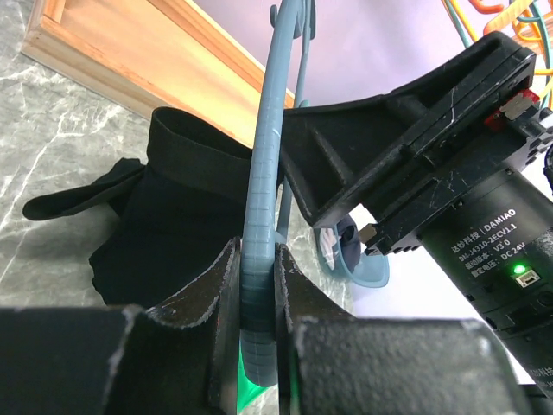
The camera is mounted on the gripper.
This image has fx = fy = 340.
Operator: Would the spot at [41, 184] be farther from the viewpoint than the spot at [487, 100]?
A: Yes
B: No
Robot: A: Yes
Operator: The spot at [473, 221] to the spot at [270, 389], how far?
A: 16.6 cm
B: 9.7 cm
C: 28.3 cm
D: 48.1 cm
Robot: D: 48.1 cm
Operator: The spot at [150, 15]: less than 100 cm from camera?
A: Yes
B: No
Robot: A: Yes
